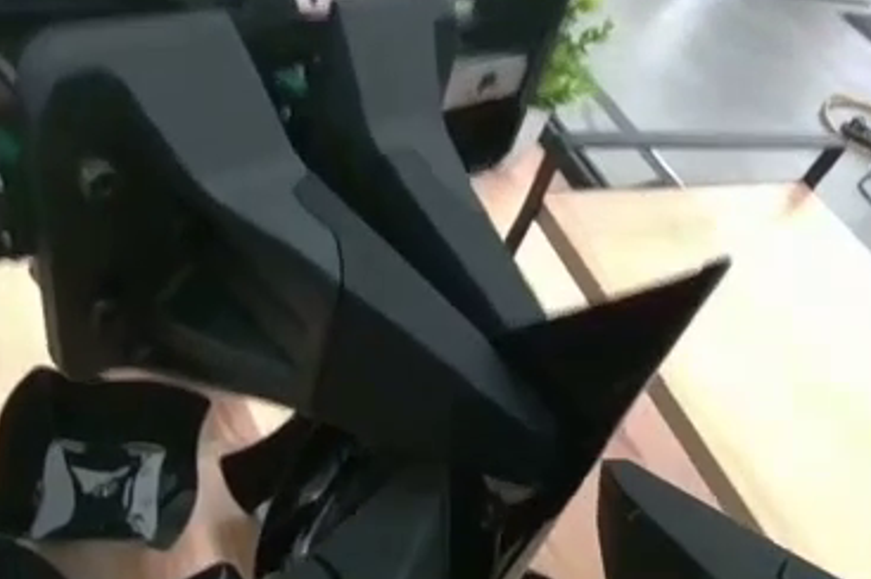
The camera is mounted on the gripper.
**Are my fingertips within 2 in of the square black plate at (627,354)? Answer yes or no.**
Yes.

